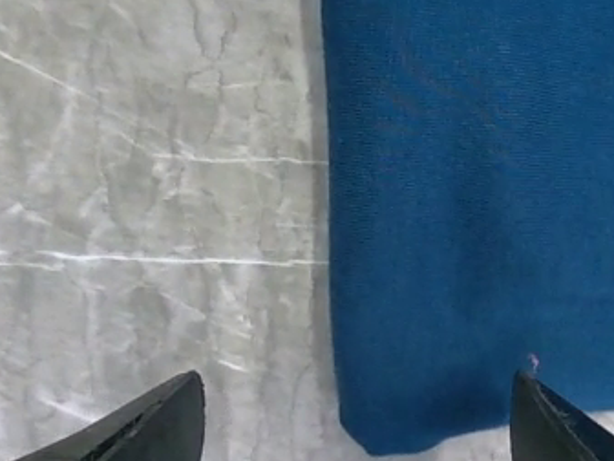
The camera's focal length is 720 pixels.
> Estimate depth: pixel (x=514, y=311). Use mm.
167 mm.
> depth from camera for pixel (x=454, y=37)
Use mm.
155 mm.
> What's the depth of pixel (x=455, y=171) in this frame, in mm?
162 mm.
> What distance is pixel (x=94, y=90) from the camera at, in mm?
154 mm.
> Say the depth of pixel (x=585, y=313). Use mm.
169 mm.
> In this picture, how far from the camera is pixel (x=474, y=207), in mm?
164 mm.
